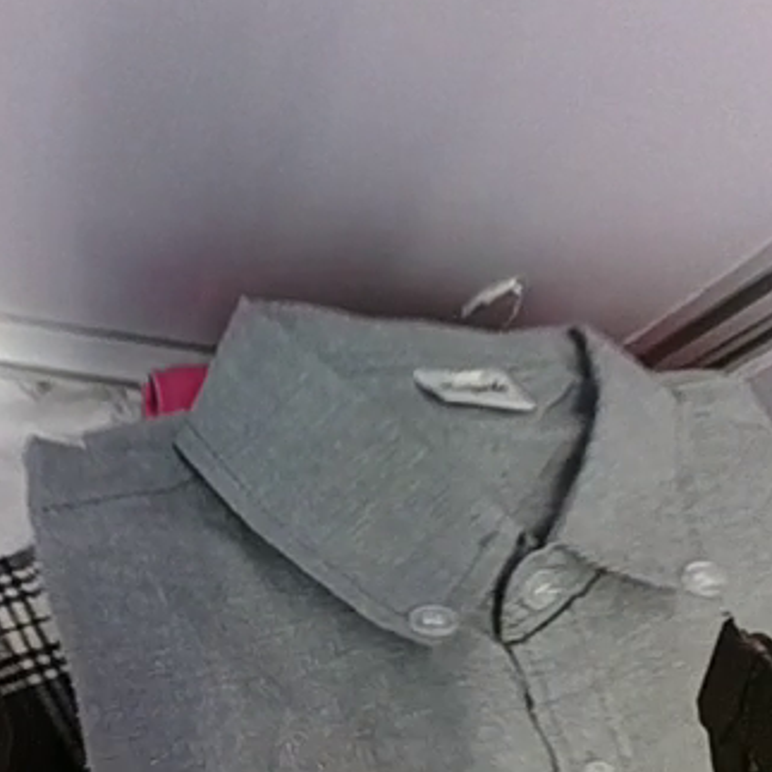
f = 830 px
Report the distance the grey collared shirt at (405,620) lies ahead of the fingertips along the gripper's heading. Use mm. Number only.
75
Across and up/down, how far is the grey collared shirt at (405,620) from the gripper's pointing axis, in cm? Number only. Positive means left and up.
[-1.6, -6.6]
